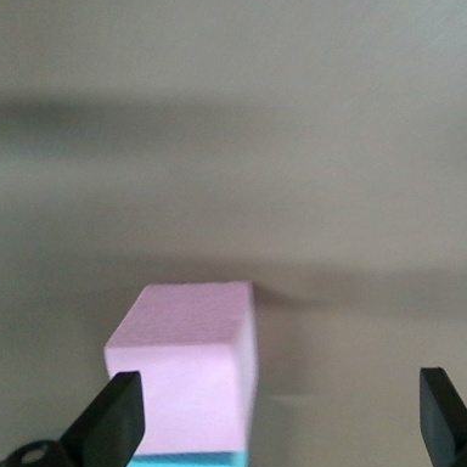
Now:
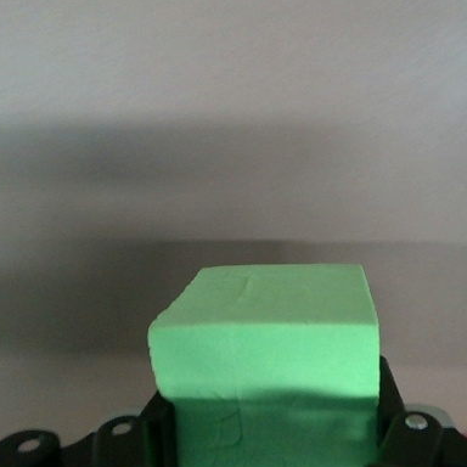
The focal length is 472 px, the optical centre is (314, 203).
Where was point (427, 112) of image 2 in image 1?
out of view
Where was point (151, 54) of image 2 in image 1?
out of view
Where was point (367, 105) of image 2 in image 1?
out of view
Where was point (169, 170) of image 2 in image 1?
out of view
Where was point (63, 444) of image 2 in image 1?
on the gripper
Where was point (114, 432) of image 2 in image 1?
on the gripper
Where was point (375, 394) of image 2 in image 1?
on the gripper
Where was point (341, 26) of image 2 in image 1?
out of view
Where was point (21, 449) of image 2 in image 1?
on the gripper
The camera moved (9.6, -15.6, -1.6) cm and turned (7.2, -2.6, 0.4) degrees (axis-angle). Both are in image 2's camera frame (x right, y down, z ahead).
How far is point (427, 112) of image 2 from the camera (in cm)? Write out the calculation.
Match in image 1: out of view, so can't triangulate
Depth by eye ≈ 21.6 cm
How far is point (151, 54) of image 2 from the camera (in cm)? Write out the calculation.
Match in image 1: out of view, so can't triangulate
Depth by eye ≈ 21.6 cm
